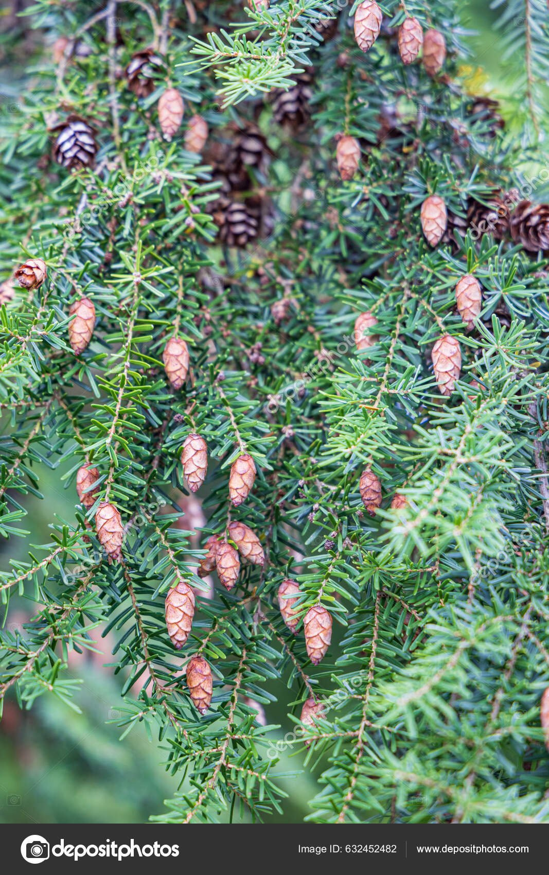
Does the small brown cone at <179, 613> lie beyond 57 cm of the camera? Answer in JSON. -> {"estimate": false}
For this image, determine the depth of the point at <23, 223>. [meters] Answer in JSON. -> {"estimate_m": 0.359}
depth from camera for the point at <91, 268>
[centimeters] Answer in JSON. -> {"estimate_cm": 30.4}
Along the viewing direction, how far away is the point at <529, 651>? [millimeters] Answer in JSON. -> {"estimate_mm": 235}
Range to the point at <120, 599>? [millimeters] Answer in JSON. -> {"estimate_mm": 283}
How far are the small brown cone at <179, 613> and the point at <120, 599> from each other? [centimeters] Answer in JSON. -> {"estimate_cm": 3.0}
